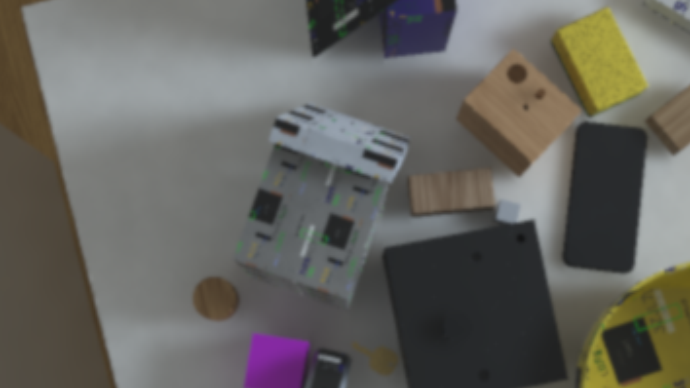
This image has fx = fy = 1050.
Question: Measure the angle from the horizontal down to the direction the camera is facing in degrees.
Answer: 80 deg

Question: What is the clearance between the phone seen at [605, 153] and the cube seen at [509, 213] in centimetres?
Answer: 4.8 cm

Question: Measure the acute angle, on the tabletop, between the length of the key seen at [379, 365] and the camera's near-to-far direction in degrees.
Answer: 59 deg

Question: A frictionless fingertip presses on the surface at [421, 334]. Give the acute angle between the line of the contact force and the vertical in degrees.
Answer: 0 deg

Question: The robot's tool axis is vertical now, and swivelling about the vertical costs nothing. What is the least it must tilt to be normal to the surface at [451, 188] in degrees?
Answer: 0 deg

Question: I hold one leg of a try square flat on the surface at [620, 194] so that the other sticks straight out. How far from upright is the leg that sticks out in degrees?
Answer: 0 deg

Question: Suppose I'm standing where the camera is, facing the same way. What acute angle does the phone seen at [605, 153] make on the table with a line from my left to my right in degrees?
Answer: 83 deg

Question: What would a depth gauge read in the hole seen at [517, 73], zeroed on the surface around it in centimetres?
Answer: 1.2 cm

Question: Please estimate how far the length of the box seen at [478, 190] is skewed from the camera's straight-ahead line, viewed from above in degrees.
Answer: 86 deg

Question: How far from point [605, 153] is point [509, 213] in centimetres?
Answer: 11.5 cm

